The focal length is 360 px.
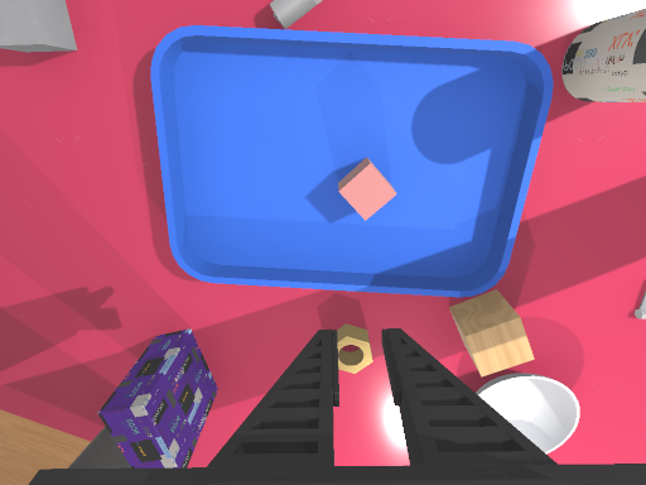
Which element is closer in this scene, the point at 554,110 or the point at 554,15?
the point at 554,15

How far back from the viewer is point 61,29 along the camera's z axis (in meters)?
0.258

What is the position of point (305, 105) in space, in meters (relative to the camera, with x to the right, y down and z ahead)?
(-0.013, -0.105, 0.280)

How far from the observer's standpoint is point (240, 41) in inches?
10.21

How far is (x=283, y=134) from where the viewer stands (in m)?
0.289

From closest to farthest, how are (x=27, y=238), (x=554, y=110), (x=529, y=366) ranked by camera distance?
(x=554, y=110), (x=27, y=238), (x=529, y=366)

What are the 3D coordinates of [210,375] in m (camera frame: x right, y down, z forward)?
(-0.117, 0.138, 0.378)

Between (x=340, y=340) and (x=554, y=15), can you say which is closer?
(x=554, y=15)

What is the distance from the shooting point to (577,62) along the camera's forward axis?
0.812 feet

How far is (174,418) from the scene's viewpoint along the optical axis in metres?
0.305

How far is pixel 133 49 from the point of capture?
0.273 metres

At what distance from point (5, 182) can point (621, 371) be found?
604mm

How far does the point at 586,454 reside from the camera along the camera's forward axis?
408 mm

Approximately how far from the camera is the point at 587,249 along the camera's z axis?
320 mm

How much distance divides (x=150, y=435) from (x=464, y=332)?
0.264 metres

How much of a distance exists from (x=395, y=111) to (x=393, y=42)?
2.01 inches

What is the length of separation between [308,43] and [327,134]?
0.065 meters

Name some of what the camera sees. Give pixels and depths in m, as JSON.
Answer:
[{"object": "box", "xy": [162, 403], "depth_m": 0.293}, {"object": "cube", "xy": [366, 188], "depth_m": 0.271}, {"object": "nut", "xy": [355, 356], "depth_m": 0.359}, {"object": "block", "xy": [492, 332], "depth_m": 0.300}, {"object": "bowl", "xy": [534, 407], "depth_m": 0.381}, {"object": "tray", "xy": [314, 124], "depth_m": 0.285}]
